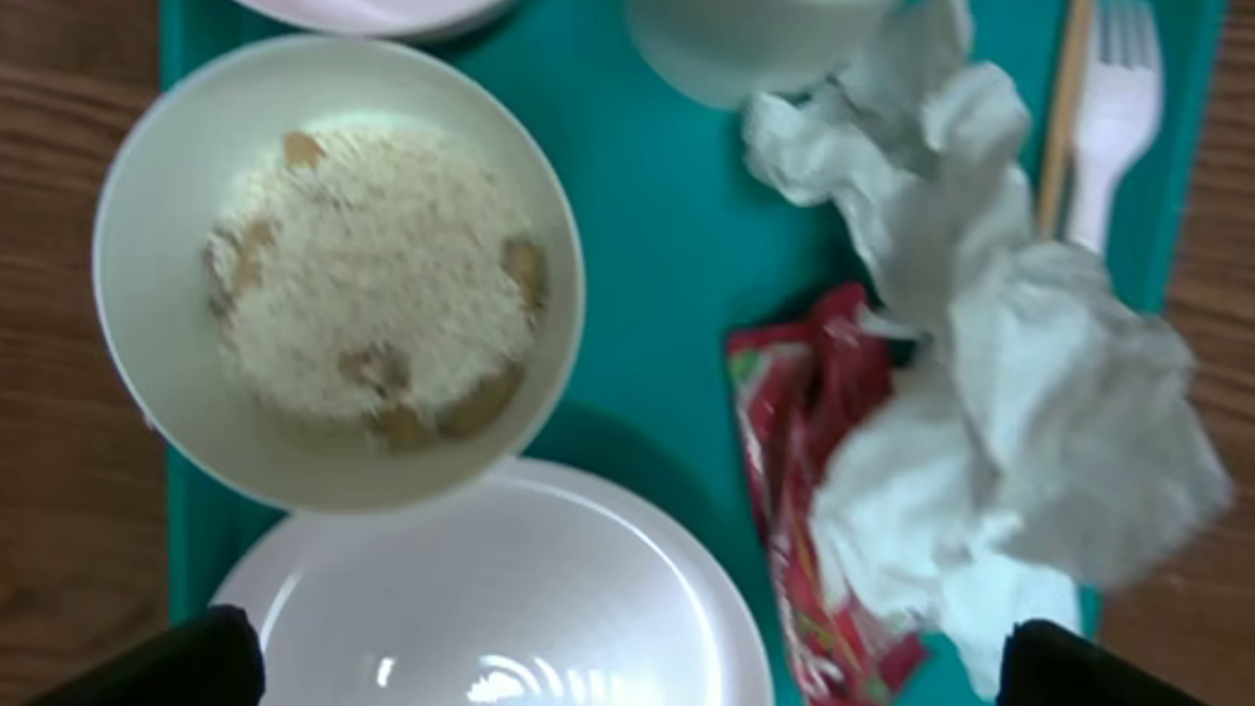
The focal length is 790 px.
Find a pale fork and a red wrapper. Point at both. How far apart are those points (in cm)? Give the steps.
Pale fork: at (1121, 95), depth: about 23.7 cm
Red wrapper: at (810, 369), depth: about 23.3 cm
Gap across the image: about 12.8 cm
Depth gap = 23.7 - 23.3 = 0.4 cm
Distance = sqrt(gap across the image^2 + depth gap^2) = sqrt(12.8^2 + 0.4^2) = 12.8 cm
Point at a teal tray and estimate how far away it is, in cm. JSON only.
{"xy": [682, 218], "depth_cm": 24.4}
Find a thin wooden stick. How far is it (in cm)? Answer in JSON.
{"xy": [1056, 126], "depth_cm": 24.1}
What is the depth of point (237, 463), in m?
0.20
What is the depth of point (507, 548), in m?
0.26
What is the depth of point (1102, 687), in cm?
7.6
